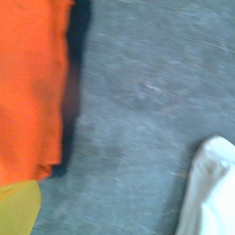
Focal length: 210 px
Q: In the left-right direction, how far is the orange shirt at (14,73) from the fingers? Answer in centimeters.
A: 10.6 centimeters left
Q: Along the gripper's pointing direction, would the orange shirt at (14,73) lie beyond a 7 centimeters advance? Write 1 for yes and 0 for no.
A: 1
